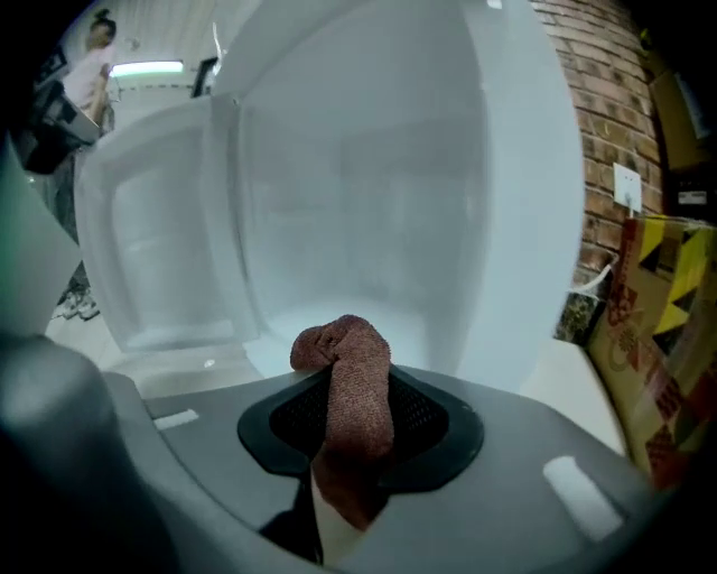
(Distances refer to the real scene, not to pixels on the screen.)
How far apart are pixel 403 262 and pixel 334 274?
0.12m

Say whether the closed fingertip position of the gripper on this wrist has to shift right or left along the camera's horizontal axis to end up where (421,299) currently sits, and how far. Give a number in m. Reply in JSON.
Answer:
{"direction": "right", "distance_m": 0.101}

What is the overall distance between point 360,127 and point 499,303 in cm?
34.5

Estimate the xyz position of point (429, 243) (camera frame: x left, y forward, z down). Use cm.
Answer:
(-9.8, 22.8, -5.5)

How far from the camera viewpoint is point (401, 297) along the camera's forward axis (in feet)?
0.87

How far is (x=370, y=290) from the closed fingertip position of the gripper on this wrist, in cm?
18.9

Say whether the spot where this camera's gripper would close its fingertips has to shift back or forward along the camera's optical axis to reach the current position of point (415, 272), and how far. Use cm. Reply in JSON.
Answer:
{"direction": "forward", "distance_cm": 14.1}

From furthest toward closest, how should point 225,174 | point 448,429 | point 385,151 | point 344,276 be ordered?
point 344,276 > point 385,151 > point 225,174 > point 448,429

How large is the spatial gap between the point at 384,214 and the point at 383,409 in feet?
0.80

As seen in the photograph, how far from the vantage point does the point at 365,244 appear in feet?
0.90

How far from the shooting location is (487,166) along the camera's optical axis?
0.16 metres

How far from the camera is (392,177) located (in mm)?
226

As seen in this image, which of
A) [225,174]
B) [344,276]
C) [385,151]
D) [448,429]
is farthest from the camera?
[344,276]

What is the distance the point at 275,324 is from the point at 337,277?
0.14 m

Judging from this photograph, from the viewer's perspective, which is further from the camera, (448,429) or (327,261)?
(327,261)

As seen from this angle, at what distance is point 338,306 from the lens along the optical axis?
0.30 metres

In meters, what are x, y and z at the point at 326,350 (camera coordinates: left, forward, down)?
(0.020, 0.094, 0.040)

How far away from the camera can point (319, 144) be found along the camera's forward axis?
22.6cm

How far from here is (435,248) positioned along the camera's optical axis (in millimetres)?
225

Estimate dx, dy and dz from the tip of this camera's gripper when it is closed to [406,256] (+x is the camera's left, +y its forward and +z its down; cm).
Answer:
(-7.6, 14.2, -9.2)

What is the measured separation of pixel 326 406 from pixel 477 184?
27.9 centimetres

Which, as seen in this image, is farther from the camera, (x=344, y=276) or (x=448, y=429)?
(x=344, y=276)

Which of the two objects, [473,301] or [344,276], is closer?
[473,301]

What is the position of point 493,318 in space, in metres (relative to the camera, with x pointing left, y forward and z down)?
(-0.190, 0.202, 0.053)

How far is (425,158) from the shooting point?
19.9 centimetres

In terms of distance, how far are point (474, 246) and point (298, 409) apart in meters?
0.25

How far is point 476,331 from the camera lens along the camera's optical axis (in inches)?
8.50
